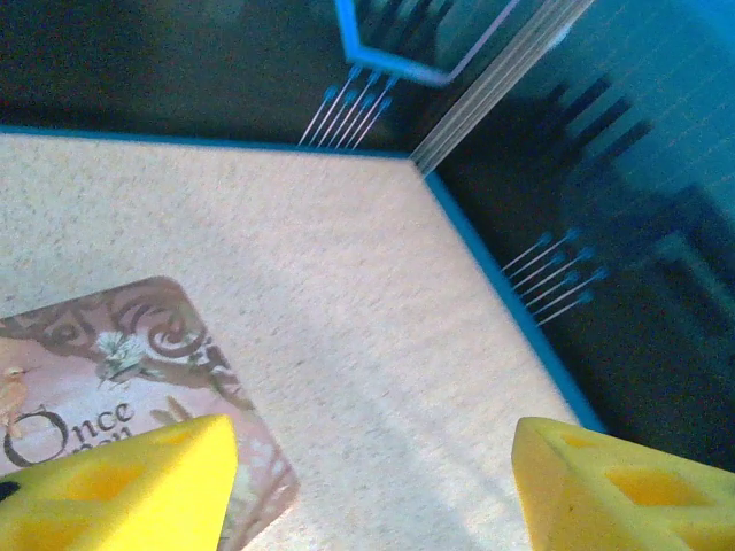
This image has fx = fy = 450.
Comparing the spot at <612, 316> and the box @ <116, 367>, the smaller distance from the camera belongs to the box @ <116, 367>.
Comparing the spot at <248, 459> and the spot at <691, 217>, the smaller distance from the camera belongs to the spot at <248, 459>.
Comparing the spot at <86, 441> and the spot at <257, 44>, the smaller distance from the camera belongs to the spot at <86, 441>.
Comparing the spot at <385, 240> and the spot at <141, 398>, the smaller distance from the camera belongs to the spot at <141, 398>.
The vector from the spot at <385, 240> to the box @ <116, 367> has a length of 17 in.
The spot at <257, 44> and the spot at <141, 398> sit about 15 in from each other.
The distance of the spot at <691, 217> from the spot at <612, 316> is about 7 in.
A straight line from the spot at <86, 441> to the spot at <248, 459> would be 4 in long.
